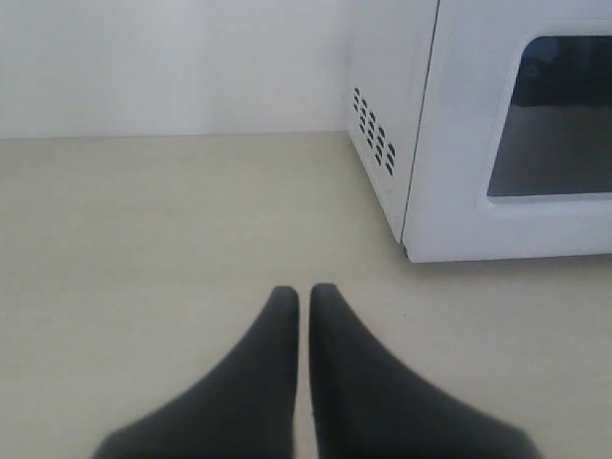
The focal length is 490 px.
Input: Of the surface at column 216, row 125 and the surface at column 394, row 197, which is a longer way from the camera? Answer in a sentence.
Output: Looking at the surface at column 216, row 125 and the surface at column 394, row 197, the one further back is the surface at column 216, row 125.
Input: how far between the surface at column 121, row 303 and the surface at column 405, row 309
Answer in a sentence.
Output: The Euclidean distance from the surface at column 121, row 303 to the surface at column 405, row 309 measures 8.7 inches.
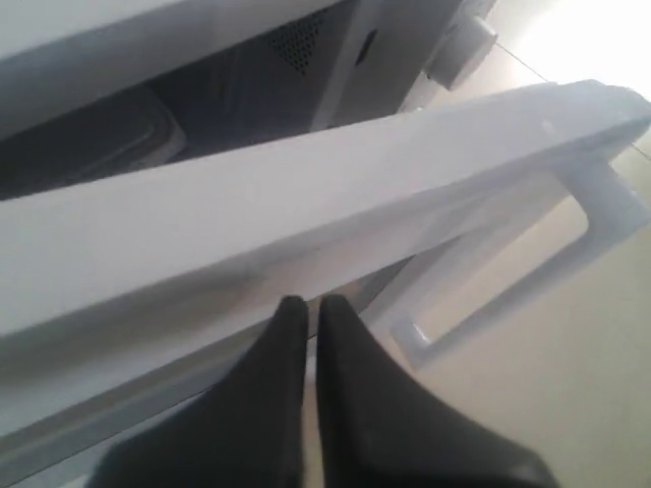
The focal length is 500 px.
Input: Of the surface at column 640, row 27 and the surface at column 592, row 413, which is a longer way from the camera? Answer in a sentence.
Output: Looking at the surface at column 640, row 27 and the surface at column 592, row 413, the one further back is the surface at column 640, row 27.
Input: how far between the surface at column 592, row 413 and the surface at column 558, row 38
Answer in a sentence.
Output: The Euclidean distance from the surface at column 592, row 413 to the surface at column 558, row 38 measures 22.4 inches.
